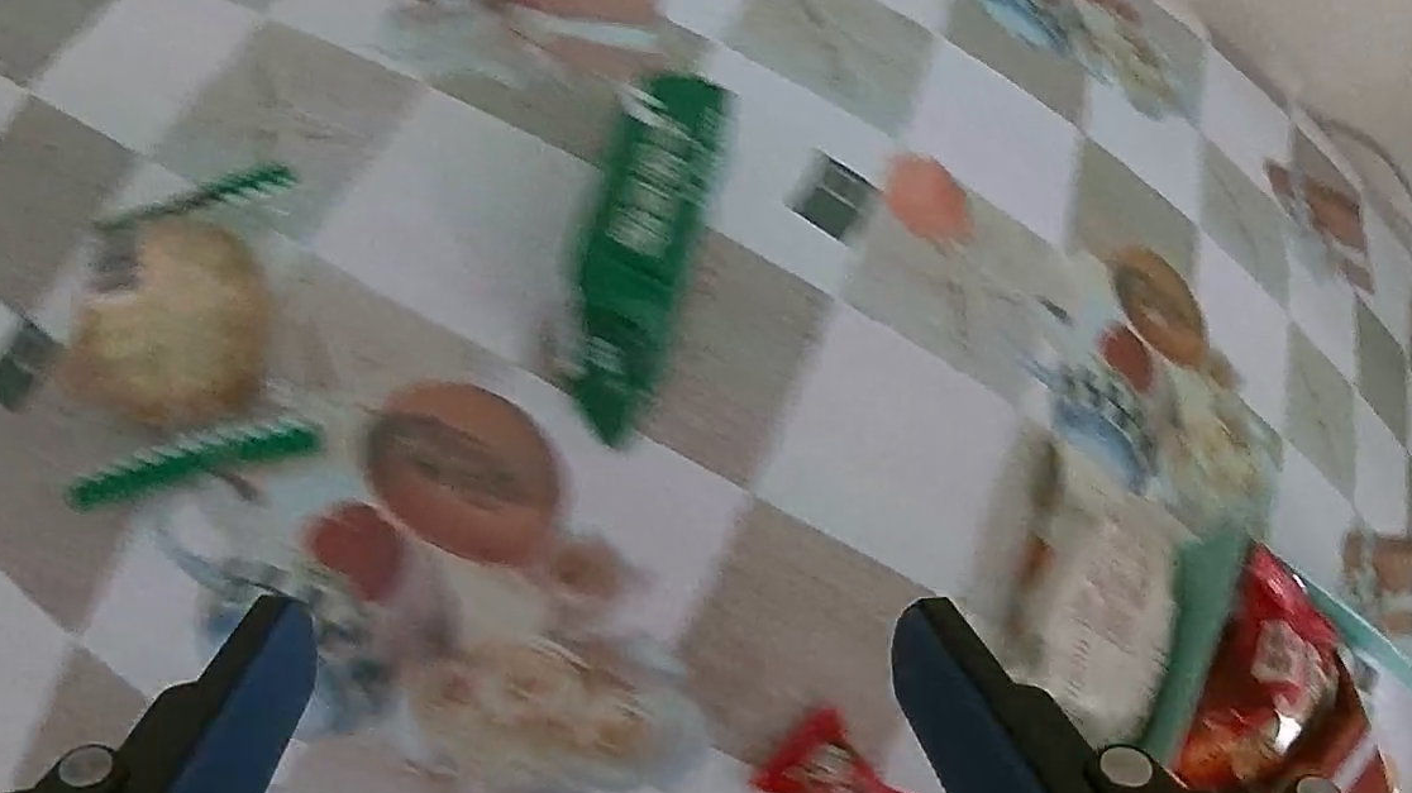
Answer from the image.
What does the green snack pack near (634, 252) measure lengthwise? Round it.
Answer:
3 inches
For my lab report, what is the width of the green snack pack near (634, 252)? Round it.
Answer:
1 inch
